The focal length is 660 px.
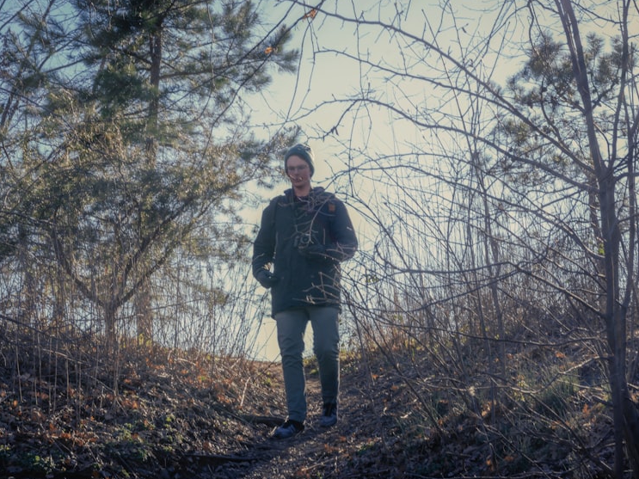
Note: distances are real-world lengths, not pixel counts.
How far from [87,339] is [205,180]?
292 centimetres

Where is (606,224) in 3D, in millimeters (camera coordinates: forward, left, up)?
(2200, -958, 49)

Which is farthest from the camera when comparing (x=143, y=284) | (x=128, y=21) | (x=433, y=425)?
(x=143, y=284)

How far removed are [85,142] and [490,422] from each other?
499 cm

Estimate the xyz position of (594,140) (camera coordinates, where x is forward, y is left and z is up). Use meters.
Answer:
(2.22, -0.93, 0.33)

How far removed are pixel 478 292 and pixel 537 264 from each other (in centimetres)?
113

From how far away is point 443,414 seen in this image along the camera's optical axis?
14.8 ft

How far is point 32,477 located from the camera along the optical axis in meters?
3.50

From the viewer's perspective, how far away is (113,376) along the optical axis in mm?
5152

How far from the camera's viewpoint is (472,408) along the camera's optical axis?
11.6ft

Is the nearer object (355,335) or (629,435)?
(629,435)

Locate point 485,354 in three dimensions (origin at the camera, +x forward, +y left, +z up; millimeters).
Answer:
(4995, -1256, -872)

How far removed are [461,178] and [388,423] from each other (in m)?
2.87

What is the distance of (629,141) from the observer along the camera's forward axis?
2.21m

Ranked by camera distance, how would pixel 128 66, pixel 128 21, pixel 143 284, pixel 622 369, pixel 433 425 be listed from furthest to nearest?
pixel 128 66 → pixel 143 284 → pixel 128 21 → pixel 433 425 → pixel 622 369

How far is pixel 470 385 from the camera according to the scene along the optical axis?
3580 mm

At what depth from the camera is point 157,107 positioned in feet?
26.0

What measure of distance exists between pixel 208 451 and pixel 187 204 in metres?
3.36

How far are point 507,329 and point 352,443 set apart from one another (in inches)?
56.2

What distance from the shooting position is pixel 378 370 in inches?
323

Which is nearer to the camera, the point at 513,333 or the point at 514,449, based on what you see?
the point at 514,449

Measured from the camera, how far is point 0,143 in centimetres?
702

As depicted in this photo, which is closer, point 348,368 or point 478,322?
point 478,322
